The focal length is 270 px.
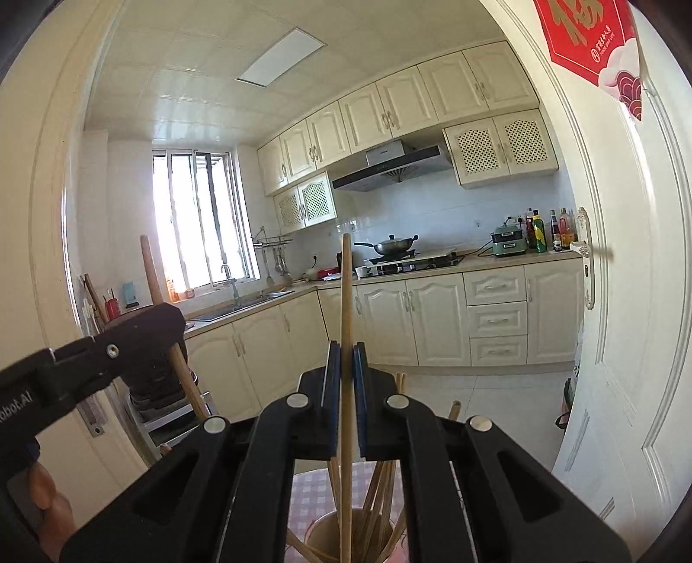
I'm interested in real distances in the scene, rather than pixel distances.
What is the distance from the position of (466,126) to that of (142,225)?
7.995ft

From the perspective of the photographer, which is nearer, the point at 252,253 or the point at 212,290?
the point at 212,290

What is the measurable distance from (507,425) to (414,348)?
91.9 cm

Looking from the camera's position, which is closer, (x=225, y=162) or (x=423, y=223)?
(x=423, y=223)

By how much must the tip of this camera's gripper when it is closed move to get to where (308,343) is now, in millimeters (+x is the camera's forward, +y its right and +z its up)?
(1955, -291, -452)

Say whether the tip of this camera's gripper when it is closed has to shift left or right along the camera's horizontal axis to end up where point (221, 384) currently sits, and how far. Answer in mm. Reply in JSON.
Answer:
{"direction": "left", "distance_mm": 750}

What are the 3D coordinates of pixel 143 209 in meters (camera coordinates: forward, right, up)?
(1.545, -1.514, 0.548)

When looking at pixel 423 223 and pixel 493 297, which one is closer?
pixel 493 297

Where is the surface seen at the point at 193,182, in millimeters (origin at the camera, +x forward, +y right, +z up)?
(2013, -1353, 890)

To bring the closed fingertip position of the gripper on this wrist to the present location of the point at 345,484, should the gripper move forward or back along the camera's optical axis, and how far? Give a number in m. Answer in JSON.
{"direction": "back", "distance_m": 0.033}

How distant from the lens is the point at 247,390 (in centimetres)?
157.0

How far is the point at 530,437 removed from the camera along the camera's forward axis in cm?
88.0

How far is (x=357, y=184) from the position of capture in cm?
202.7

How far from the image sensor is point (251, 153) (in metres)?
2.45

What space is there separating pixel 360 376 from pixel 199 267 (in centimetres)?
231.8

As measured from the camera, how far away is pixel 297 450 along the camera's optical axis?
0.212 ft

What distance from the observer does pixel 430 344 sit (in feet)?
5.79

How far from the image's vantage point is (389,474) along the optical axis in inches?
6.70

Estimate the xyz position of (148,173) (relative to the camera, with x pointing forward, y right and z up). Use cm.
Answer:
(156.6, -155.2, 86.3)

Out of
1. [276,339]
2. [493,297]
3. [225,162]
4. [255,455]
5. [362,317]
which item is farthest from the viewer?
[225,162]

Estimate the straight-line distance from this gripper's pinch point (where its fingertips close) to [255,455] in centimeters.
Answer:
7.9

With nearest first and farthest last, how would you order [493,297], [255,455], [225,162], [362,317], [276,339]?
[255,455]
[493,297]
[276,339]
[362,317]
[225,162]

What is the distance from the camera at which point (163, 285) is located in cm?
166.0

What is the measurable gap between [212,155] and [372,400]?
2805mm

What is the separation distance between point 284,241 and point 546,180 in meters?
2.48

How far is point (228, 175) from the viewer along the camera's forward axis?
7.754 feet

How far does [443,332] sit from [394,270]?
23.33 inches
